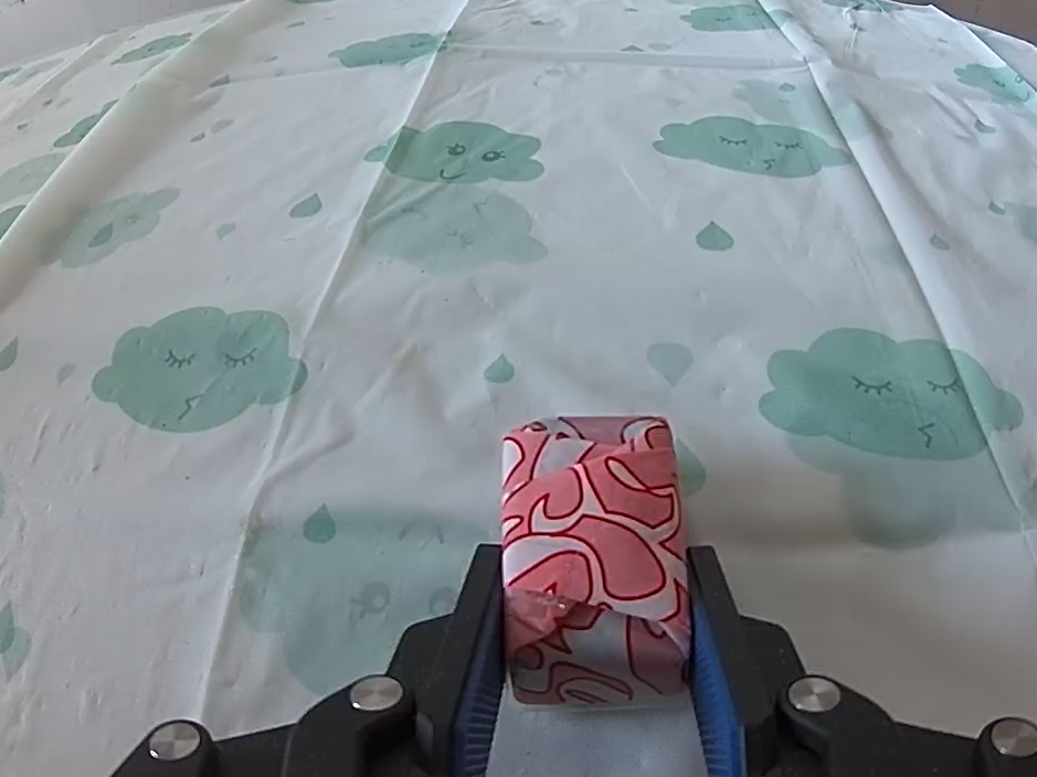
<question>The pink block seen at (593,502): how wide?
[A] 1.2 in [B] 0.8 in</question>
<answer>[A] 1.2 in</answer>
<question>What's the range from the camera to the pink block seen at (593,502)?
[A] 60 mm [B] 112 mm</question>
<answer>[B] 112 mm</answer>
